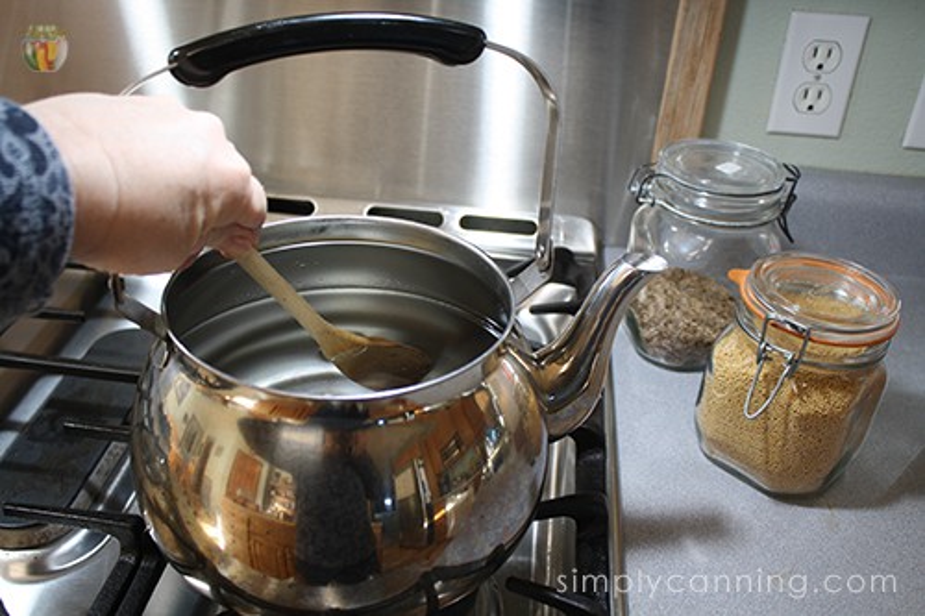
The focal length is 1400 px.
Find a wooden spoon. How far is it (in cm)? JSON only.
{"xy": [339, 341], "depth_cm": 88.0}
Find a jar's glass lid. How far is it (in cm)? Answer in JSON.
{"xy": [822, 298], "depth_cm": 93.7}
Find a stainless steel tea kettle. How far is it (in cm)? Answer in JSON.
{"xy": [346, 446], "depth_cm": 73.9}
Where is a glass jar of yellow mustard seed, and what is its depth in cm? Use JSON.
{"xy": [796, 372], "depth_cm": 90.4}
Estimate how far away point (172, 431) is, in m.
0.773
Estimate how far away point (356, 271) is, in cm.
90.5
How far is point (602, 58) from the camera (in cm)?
113.6
